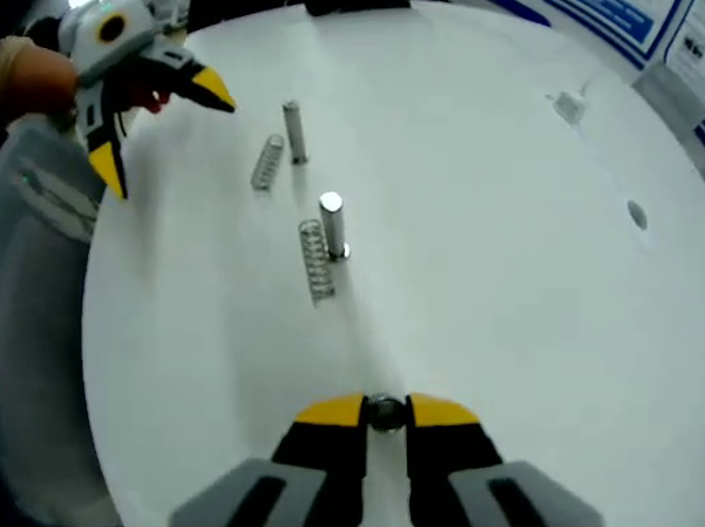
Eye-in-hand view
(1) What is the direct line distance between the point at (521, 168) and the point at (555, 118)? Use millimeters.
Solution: My estimate is 149 mm.
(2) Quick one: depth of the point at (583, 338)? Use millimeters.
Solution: Around 163 mm.
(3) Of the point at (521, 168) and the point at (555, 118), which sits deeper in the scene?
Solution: It would be the point at (555, 118).
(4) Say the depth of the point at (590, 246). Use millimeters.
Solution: Its depth is about 195 mm.
